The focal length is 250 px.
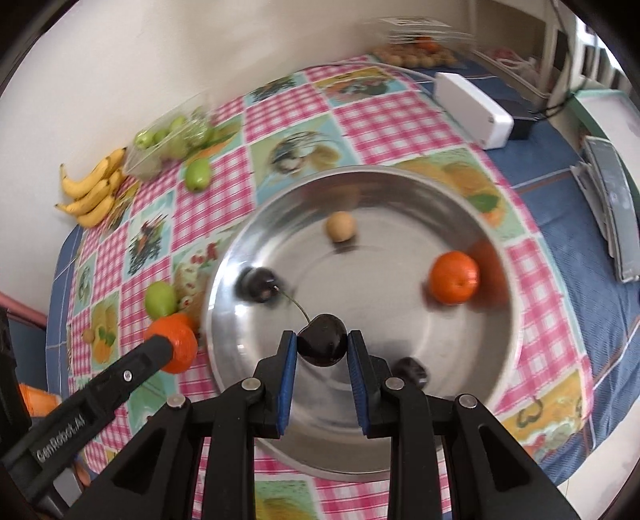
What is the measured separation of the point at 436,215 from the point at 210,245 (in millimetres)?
222

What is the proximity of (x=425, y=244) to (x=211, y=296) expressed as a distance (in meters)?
0.177

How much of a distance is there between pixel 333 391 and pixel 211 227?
0.693ft

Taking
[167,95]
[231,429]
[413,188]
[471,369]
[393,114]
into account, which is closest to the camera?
[231,429]

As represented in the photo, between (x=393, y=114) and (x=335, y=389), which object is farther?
(x=393, y=114)

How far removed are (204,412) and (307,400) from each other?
0.383 ft

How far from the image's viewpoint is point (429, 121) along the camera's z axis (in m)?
0.228

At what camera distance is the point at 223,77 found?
325 millimetres

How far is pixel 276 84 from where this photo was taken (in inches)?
13.60

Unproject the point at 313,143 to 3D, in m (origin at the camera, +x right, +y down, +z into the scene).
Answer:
(-0.006, -0.152, 0.257)

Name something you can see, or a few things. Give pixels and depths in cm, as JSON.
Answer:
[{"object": "dark cherry", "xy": [322, 340], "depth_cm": 11.6}, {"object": "small tan round fruit", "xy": [340, 227], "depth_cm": 18.8}]

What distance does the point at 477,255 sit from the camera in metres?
0.154

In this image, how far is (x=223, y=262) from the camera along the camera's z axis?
0.193 m

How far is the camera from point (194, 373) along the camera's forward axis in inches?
7.97

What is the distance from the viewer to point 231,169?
28.2cm

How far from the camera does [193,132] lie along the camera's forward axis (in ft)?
0.954

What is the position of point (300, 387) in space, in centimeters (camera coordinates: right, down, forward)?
(-1.4, 8.6, 17.4)

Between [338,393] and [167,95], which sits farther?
[167,95]
